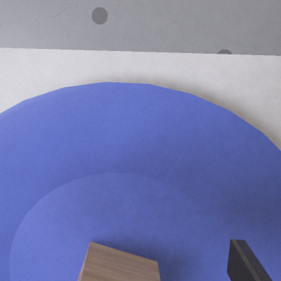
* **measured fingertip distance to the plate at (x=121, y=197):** 51 millimeters
